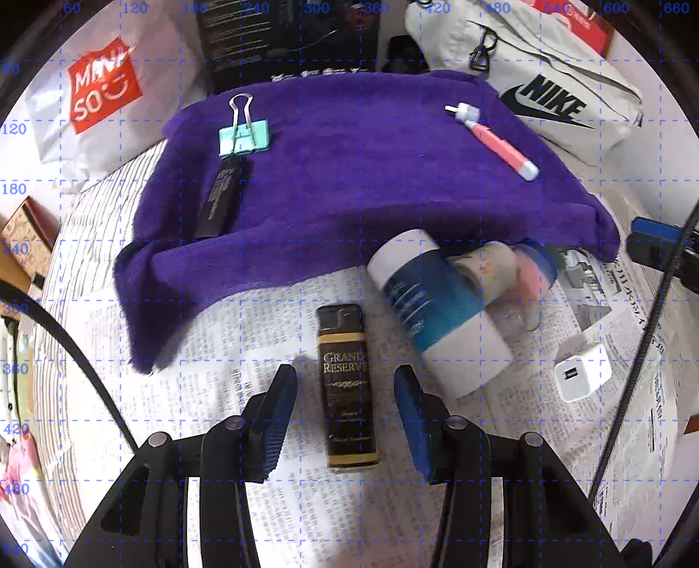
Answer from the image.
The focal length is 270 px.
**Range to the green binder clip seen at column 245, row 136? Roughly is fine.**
178 millimeters

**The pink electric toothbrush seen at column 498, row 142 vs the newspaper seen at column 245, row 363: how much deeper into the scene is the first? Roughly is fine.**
58 millimeters

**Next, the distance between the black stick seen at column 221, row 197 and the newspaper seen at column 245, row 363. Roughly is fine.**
108 millimeters

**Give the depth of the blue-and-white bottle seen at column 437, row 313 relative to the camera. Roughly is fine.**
104 millimeters

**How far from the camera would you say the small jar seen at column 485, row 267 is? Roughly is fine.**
118 millimeters

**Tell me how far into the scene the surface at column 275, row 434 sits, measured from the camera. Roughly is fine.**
83 millimeters

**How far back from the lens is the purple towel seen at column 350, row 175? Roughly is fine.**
174 millimeters

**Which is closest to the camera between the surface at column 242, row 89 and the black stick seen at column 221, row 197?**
The black stick seen at column 221, row 197

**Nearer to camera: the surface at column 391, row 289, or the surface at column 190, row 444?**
The surface at column 190, row 444

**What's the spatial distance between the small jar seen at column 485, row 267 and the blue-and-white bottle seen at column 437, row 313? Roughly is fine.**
41 millimeters

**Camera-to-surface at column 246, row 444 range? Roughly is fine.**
70 millimeters

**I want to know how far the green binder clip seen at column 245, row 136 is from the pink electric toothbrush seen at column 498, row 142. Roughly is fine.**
225 millimeters

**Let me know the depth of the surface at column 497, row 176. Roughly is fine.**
182 millimeters

